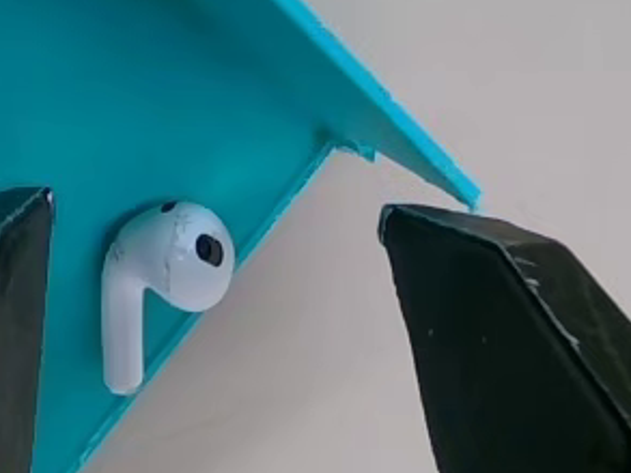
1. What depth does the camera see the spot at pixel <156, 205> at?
About 11.8 cm.
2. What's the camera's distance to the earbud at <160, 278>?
The depth is 11.3 cm.
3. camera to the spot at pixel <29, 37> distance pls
Depth: 9.7 cm.
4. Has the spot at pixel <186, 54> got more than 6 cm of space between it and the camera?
Yes.
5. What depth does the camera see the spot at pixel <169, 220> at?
The depth is 11.2 cm.
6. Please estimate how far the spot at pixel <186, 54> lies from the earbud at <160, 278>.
Best guess: 3.0 cm.
